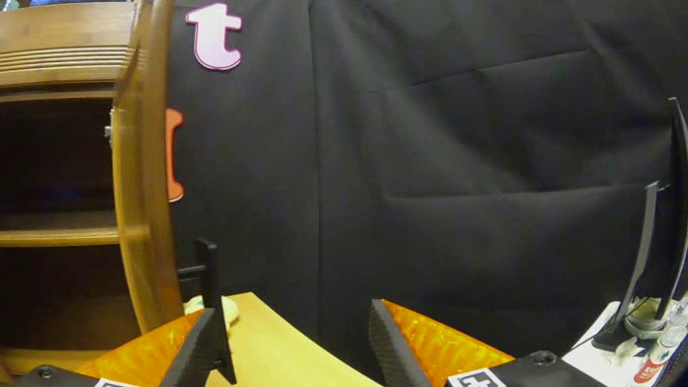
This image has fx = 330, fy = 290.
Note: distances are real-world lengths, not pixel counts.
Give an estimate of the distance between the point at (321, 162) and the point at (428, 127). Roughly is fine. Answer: 45 cm
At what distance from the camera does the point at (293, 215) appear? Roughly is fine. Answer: 112 cm
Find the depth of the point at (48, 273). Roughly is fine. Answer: 55 cm
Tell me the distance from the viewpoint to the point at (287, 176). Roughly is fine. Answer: 110 cm
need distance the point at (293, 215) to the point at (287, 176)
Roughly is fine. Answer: 16 cm
